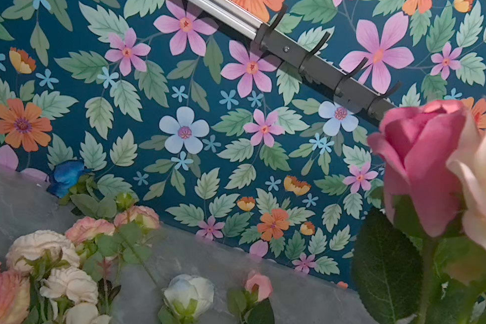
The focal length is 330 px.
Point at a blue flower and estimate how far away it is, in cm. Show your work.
Location: (66, 175)
Endpoints: (51, 193), (77, 160)
Apparent span = √((77 - 51)² + (193 - 160)²) = 42 px
True span ≈ 6.6 cm
Distance from the camera = focal length × true span / apparent span = 330 × 6.6 / 42 = 51.9 cm
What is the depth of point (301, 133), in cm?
65.2
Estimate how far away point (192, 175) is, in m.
0.66
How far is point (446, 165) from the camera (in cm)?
12.9
